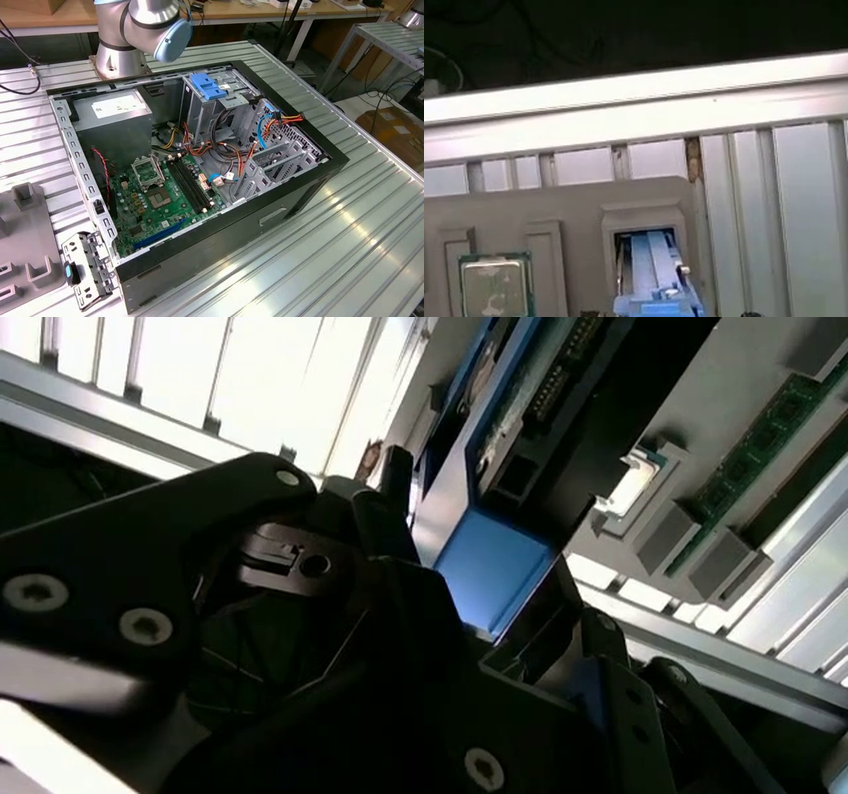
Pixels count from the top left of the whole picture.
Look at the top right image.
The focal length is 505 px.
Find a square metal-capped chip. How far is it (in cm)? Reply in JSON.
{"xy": [494, 287], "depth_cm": 25.5}
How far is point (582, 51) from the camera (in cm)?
109.7
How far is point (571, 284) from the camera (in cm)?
26.5
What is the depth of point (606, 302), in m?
0.266
